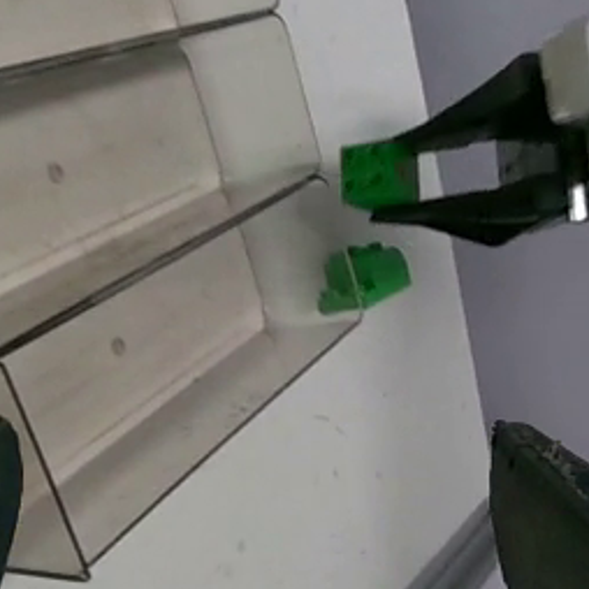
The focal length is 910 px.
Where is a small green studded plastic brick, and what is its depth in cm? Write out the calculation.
Position in the image: (381, 172)
Endpoints: (342, 175), (416, 175)
Size in pixels = 416 − 342 = 74 px
Actual size ≈ 4.2 cm
Distance = focal length × actual size ÷ size in pixels = 910 × 4.2 ÷ 74 = 51.6 cm
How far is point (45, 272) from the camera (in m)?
0.372
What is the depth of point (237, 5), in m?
0.432
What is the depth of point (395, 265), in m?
0.564
